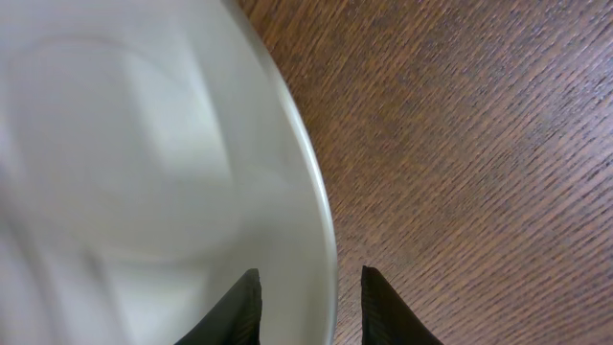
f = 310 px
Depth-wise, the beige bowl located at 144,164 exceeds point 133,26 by 2.0 centimetres.
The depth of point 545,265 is 10.3 centimetres.
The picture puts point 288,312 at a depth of 13.3 centimetres.
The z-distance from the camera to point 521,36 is 8.2 centimetres.
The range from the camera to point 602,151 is 8.8 centimetres.
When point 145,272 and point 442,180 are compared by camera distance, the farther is point 145,272.
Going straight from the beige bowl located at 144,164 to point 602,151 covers 15.1 centimetres.
